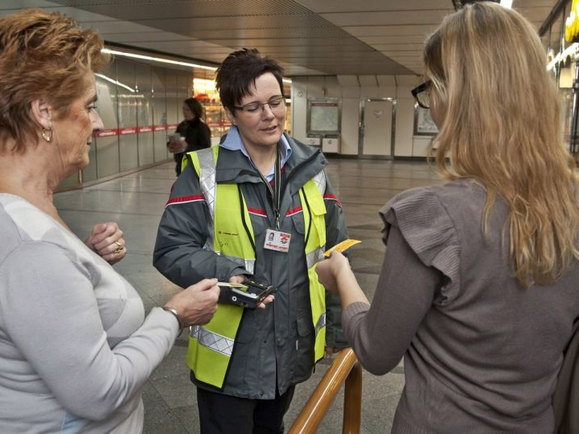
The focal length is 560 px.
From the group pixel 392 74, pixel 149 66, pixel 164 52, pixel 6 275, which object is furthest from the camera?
pixel 392 74

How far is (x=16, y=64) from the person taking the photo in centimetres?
117

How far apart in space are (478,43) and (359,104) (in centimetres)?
1894

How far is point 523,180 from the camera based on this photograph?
1.04 meters

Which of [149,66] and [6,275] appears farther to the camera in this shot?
[149,66]

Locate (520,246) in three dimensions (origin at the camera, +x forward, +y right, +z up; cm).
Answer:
(100, 42, -5)

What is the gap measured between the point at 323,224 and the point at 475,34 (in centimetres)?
112

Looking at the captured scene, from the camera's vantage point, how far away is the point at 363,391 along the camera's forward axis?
335 cm

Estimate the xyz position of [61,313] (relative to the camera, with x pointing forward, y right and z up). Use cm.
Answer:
(105, -42, -18)

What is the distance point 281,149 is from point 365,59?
11.6 meters

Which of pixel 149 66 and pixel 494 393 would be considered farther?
pixel 149 66

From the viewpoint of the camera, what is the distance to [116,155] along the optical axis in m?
13.7

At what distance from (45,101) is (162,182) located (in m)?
11.7

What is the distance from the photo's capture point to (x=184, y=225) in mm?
1971

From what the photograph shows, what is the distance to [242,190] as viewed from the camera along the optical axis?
195 cm

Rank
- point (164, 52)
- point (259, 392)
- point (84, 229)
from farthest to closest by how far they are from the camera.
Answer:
point (164, 52) > point (84, 229) > point (259, 392)

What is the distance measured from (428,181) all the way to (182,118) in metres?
8.50

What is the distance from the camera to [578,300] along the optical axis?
44.0 inches

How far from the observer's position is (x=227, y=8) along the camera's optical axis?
21.9 ft

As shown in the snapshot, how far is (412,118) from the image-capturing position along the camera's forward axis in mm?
19037

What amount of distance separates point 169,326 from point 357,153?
738 inches

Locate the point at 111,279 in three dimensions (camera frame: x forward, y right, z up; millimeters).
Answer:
(1238, -391, -137)

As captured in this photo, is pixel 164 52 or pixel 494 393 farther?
pixel 164 52
